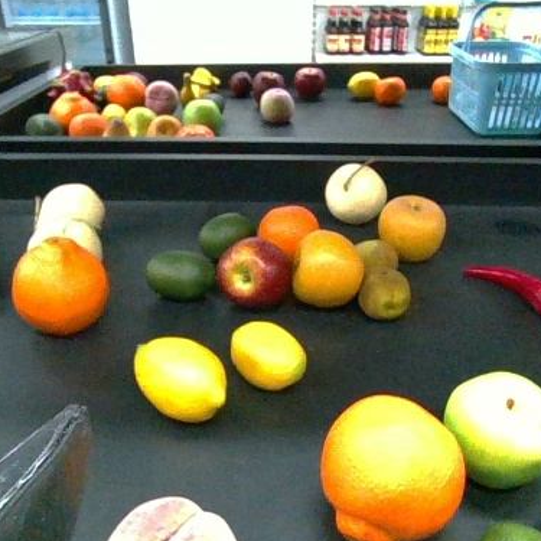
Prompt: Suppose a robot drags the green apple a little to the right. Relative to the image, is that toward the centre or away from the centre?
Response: Away from the centre

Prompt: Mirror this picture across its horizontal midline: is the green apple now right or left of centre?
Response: Right

